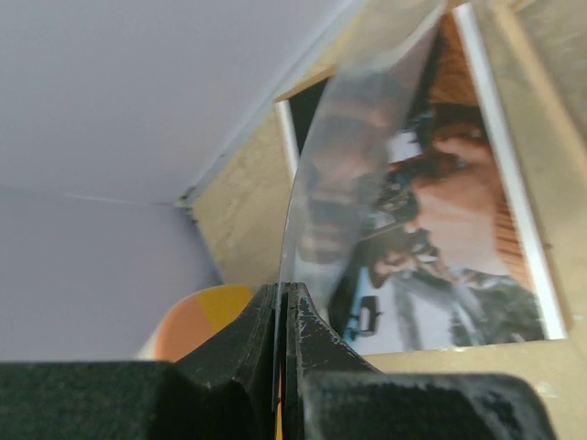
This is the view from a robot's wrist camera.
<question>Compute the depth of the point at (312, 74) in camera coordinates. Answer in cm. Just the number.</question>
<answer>60.4</answer>
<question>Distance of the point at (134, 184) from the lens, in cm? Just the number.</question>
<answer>68.3</answer>
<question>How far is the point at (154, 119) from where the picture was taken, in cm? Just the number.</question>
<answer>58.6</answer>
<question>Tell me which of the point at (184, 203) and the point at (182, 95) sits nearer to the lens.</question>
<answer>point at (182, 95)</answer>
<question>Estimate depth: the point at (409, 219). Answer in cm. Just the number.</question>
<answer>49.5</answer>
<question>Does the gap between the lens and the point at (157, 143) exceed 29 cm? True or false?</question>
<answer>true</answer>
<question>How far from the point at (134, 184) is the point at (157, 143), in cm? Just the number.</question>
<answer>9.9</answer>
